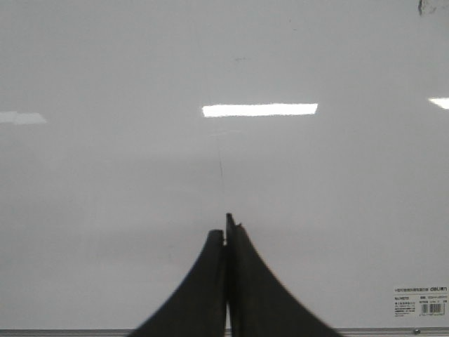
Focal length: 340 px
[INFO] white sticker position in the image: <420, 300>
